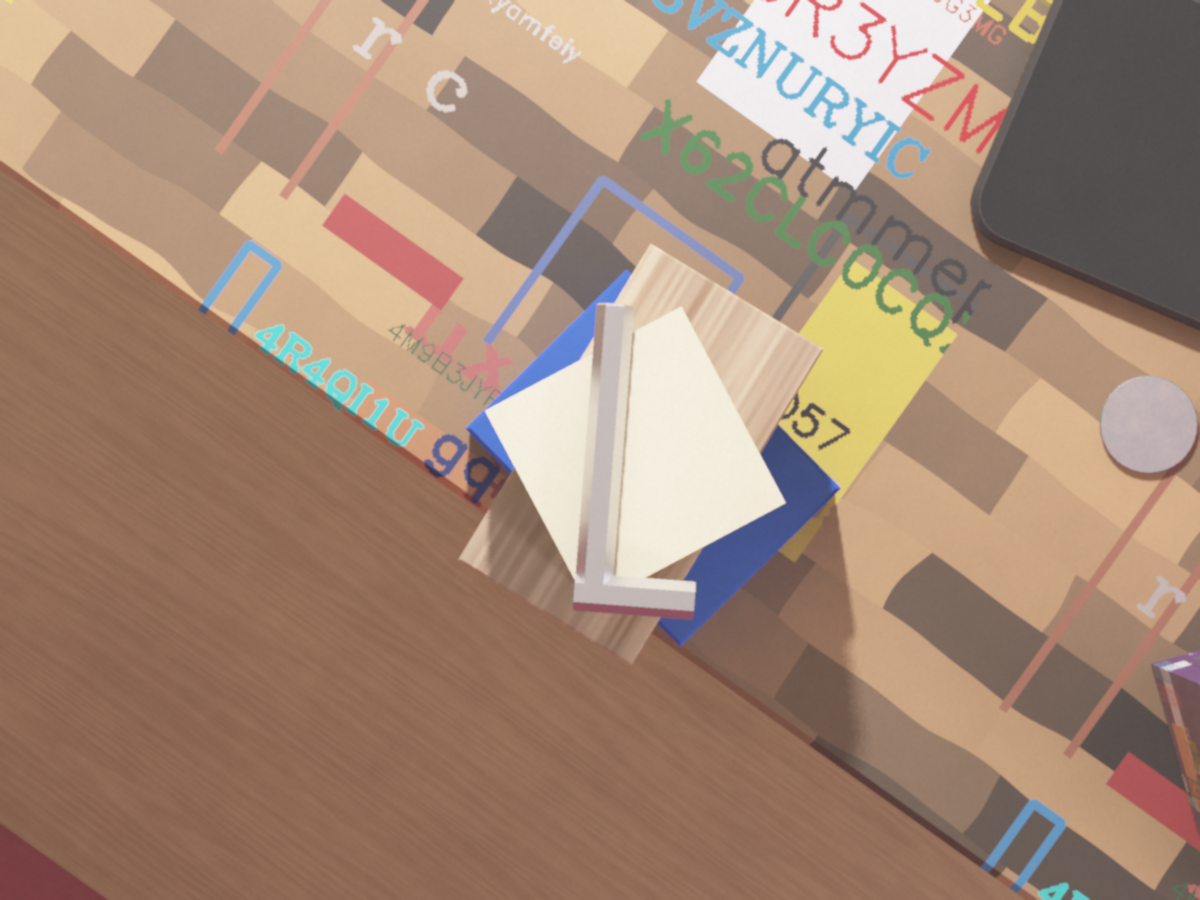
Query: Estimate, in the real 3D scene, the distance from the cube at (666, 452) to the coin at (1148, 424). Answer in centimetres. Round it. Say it as you would aloud.
Result: eighteen centimetres
Query: Work out how far the hex key at (606, 487) is from the camera's viewpoint. Answer in centimetres. Round it. Say it as you would aloud.
Result: eighty-five centimetres
Query: Depth estimate for the coin at (1148, 424), please. Answer in centimetres. Round it. Say it as you would aloud.
Result: ninety-eight centimetres
Query: What's the camera's distance to the cube at (666, 452), in centimetres? Round it. Say it as you would aloud.
Result: eighty-six centimetres
Query: distance from camera to the spot at (1136, 630), in centimetres? Round it. Say it as you would aloud.
Result: ninety-nine centimetres
Query: Tell me which of the spot at (125, 336) and the spot at (555, 587) is more distant from the lens.
Result: the spot at (125, 336)
